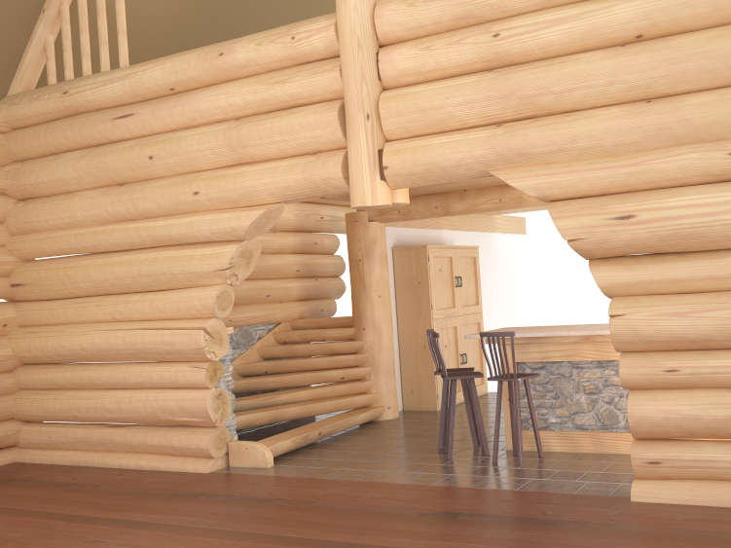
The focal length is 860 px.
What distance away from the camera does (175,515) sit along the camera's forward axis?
743 centimetres

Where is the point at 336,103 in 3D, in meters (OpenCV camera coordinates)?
(-0.28, -1.62, 8.30)

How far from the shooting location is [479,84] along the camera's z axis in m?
7.47

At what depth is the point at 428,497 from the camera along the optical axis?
7.36 meters

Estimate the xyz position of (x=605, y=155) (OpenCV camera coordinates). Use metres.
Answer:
(1.96, -0.97, 7.00)

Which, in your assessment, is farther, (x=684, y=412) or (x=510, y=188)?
(x=510, y=188)

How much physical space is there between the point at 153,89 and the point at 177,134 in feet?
2.15

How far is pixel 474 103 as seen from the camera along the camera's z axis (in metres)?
7.52

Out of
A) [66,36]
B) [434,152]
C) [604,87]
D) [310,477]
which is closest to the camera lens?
[604,87]

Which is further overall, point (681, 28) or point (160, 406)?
point (160, 406)

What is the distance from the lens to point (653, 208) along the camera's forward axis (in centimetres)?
666

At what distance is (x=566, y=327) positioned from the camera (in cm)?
942

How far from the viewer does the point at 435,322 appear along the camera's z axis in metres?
12.5

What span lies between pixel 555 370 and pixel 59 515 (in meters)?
4.98

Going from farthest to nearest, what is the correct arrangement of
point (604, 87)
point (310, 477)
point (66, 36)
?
1. point (66, 36)
2. point (310, 477)
3. point (604, 87)

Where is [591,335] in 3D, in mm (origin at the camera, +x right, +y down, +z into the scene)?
(2284, 620, 8626)

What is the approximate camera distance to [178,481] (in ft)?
29.0

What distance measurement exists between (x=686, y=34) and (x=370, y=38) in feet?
9.30

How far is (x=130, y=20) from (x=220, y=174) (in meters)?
3.75

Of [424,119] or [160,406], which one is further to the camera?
[160,406]

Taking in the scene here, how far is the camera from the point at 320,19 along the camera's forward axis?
8414mm

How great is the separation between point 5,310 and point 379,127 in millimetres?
5604

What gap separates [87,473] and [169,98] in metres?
4.21
